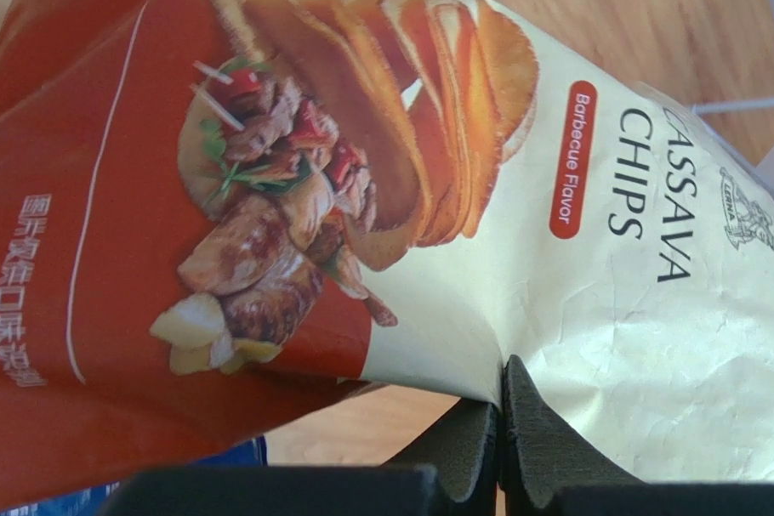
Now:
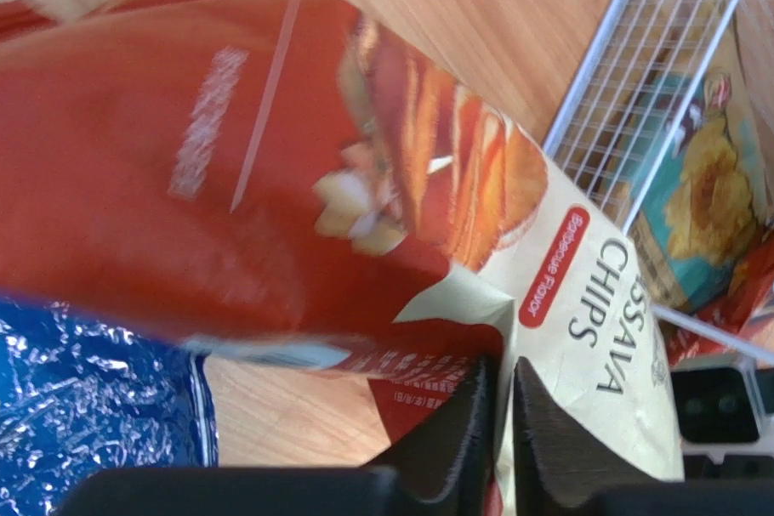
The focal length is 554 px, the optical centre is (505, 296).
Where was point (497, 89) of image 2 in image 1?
hidden
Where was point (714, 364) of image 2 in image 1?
hidden
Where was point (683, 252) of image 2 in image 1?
hidden
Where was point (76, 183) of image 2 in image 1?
out of view
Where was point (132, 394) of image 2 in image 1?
out of view
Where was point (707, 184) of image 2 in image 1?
hidden
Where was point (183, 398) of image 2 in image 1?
out of view
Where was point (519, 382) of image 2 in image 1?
on the gripper
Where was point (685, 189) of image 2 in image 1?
hidden
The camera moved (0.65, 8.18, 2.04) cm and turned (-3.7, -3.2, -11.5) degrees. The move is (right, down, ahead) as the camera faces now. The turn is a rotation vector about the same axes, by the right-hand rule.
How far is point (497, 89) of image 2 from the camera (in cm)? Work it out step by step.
Same point in image 1: hidden, so can't triangulate
Depth: about 30.4 cm
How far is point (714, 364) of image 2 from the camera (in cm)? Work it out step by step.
Same point in image 1: hidden, so can't triangulate
Depth: about 26.2 cm
